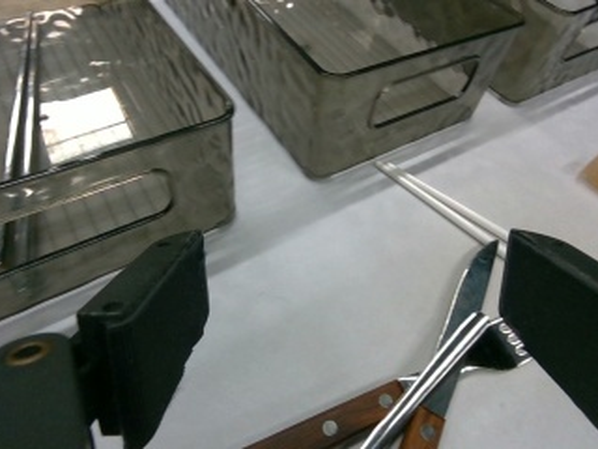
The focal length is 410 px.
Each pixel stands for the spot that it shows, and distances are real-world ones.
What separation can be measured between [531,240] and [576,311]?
1.8 cm

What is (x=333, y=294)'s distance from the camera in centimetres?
21.0

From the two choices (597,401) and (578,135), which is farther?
(578,135)

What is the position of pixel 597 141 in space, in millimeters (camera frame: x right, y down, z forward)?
(232, -65, 300)

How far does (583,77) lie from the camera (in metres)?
0.350

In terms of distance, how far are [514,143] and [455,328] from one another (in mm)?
170

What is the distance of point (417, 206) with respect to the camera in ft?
0.818

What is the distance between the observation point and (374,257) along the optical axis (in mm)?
225

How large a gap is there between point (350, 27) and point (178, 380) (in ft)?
1.176

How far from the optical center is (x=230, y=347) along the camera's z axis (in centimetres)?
19.1

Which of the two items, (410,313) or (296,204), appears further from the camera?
(296,204)

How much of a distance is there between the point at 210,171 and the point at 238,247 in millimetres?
51

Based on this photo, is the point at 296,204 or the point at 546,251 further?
the point at 296,204

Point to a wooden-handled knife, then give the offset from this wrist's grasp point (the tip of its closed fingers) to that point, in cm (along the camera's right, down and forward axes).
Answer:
[339, 425], offset (0.0, 7.6, 5.4)

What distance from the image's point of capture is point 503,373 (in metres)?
0.191

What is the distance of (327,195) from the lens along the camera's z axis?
0.817 feet

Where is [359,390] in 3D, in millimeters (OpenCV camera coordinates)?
(28, 75, 183)

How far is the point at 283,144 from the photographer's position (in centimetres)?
26.7
